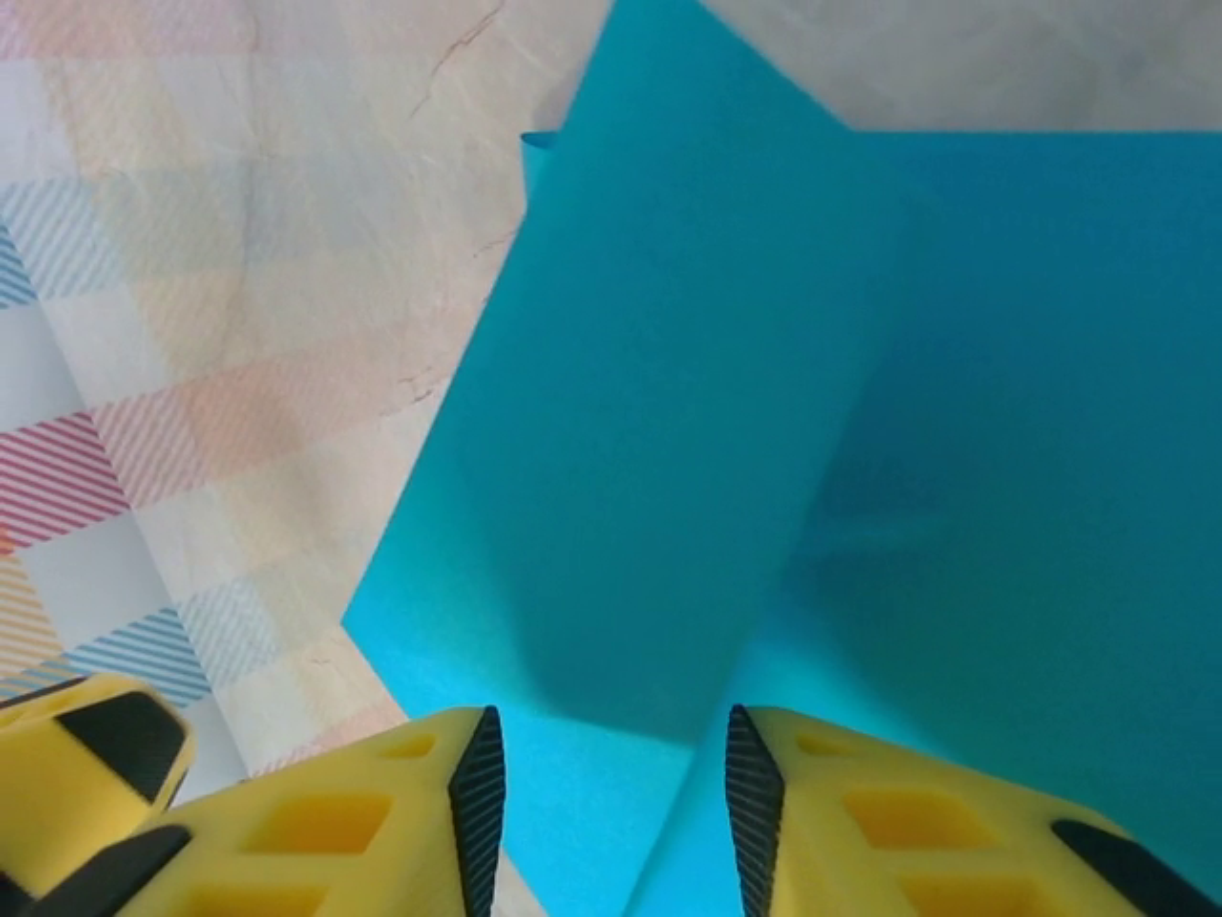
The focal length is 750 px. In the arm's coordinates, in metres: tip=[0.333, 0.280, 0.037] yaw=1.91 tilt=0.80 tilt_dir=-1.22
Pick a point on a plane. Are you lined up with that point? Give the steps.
Plane: pixel (764, 383)
Where the gripper would land if lowered straight down: (681, 691)
Gap right in the picture ~ 0.005 m
Gap up in the picture ~ 0.044 m
Picture right, in the arm's axes = (cos(yaw), sin(yaw)) = (cos(1.91), sin(1.91)) = (-0.333, 0.943)
Picture up, in the arm's axes = (-sin(yaw), cos(yaw)) = (-0.943, -0.333)
Move = gap right * picture right + gap up * picture up = 0.005 * (-0.333, 0.943) + 0.044 * (-0.943, -0.333) = (-0.043, -0.010) m
Goal = tip + move = (0.333, 0.280) + (-0.043, -0.010) = (0.290, 0.270) m
Length of the move = sqrt((-0.043)**2 + (-0.010)**2) = 0.044 m
Lined up (within 0.02 m)? 0.044 >= 0.02, so no
